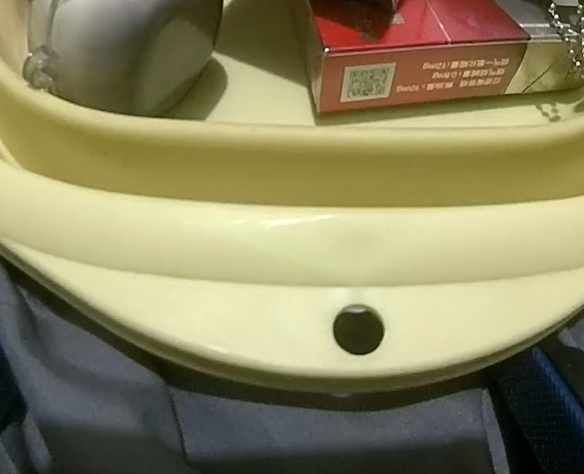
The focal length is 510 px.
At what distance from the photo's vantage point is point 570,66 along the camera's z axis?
4.89 inches

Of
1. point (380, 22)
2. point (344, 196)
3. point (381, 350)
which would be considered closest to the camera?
point (381, 350)

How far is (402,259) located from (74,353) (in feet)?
0.204

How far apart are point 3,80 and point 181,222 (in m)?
0.059

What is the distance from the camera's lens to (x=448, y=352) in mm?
69

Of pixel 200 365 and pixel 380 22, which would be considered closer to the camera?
pixel 200 365

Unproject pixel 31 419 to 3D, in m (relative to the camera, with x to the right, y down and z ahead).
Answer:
(-0.052, 0.040, 0.092)

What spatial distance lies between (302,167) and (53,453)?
70mm

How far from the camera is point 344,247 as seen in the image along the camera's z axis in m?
0.070

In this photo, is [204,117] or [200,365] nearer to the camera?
[200,365]

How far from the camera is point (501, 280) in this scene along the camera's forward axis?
0.237 ft

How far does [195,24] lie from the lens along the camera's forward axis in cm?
10.3

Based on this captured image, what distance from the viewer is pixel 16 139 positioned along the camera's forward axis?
3.94 inches

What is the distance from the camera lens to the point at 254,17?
14.2 cm

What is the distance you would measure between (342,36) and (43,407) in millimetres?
100

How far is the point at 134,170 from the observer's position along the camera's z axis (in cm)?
9.0

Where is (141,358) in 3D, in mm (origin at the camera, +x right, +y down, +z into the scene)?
(-28, 24, 94)
